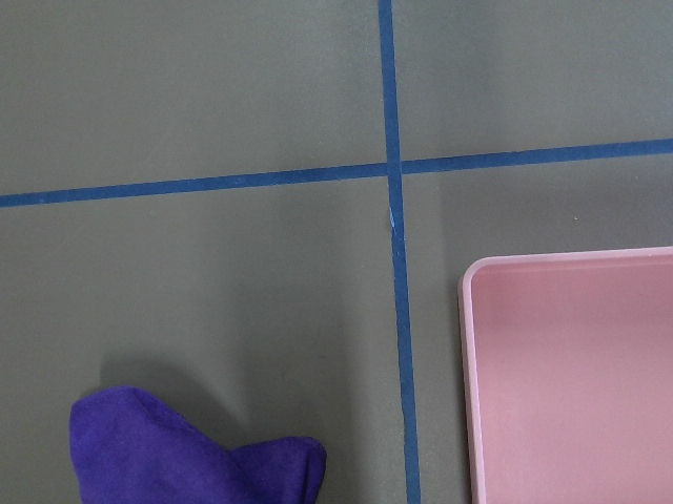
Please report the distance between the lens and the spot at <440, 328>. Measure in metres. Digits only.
0.361
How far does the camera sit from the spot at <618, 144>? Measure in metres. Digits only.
0.349
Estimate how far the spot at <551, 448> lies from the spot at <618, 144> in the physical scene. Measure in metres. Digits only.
0.224
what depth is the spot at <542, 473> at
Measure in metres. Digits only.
0.347
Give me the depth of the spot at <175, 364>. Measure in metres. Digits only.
0.386
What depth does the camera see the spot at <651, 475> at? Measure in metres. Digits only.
0.337
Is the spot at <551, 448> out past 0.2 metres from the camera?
yes
